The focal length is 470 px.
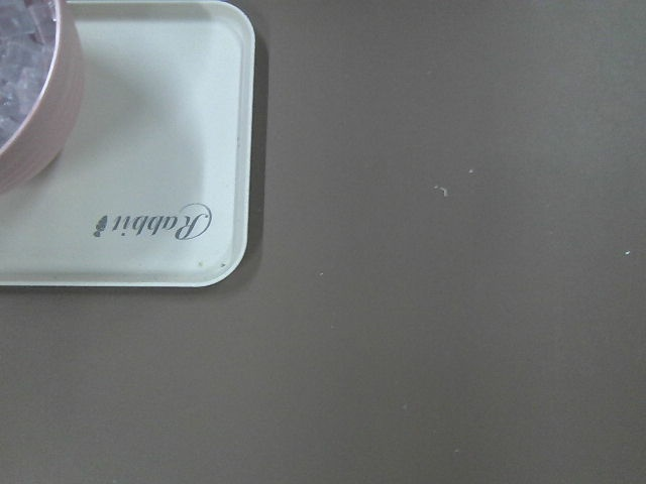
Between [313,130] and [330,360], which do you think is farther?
[313,130]

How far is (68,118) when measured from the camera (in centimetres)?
31.9

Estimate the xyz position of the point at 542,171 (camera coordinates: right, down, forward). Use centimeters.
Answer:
(16.9, -5.6, 36.2)

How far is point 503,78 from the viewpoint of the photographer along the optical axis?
372 mm

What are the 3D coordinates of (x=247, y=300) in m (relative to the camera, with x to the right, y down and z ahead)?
(-0.056, 0.042, 0.349)

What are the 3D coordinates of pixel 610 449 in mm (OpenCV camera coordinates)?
(205, 147, 334)

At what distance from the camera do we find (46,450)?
334 millimetres

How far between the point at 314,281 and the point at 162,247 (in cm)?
11.6

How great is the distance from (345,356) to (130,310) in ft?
0.533

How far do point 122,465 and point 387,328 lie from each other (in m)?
0.213

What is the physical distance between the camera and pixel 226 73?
36.9 centimetres

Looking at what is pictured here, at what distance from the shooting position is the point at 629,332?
346mm

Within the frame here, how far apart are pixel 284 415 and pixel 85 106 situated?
0.281 m

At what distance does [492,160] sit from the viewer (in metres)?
0.363

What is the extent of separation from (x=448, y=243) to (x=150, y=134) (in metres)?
0.242

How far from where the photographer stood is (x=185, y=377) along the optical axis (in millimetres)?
341

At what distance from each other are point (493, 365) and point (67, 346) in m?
0.312

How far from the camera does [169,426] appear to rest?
337 mm

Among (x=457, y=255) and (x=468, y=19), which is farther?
(x=468, y=19)

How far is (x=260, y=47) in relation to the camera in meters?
0.376
